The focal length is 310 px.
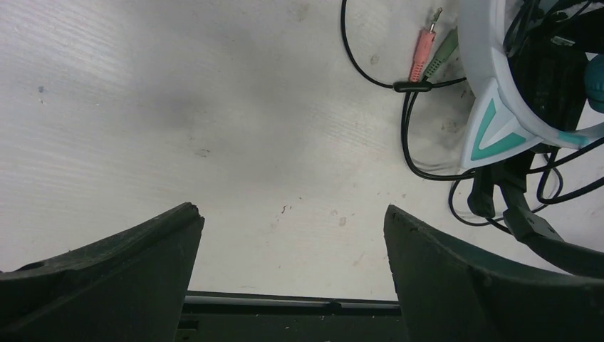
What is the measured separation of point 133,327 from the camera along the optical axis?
9.1 centimetres

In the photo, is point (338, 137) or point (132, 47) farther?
point (338, 137)

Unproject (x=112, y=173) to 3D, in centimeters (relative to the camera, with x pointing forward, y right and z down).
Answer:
(19.0, -11.7, -0.1)

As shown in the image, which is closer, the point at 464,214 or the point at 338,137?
the point at 338,137

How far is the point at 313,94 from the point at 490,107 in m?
0.103

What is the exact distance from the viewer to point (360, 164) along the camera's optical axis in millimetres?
250

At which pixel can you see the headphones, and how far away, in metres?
(486, 68), 0.168 metres

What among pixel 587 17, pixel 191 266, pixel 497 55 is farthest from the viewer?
pixel 587 17

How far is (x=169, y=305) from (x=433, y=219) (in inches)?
11.24

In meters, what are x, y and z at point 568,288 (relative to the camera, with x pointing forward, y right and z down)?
(0.045, 0.039, 0.017)

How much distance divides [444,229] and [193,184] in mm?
277

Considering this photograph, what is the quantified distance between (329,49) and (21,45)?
155 millimetres

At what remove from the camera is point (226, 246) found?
0.257m

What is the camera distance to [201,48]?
6.51 inches

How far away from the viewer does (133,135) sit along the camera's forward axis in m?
0.180

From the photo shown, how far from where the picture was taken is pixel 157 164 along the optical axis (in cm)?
19.6

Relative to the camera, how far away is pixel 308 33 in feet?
0.584

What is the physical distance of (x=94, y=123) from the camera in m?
0.170
